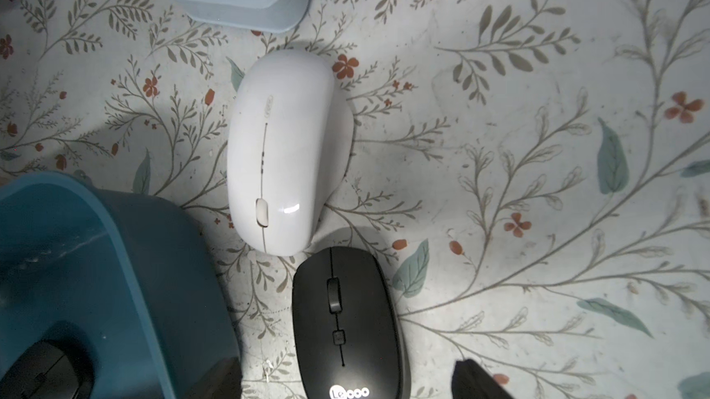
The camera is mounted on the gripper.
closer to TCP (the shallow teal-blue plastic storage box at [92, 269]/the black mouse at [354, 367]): The black mouse.
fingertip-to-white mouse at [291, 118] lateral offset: Left 3.1 centimetres.
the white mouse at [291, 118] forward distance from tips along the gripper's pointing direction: 8.4 centimetres.
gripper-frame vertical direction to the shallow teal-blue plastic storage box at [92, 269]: Down.
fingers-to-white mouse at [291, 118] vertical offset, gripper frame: Up 6.7 centimetres.
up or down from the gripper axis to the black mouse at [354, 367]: Down.
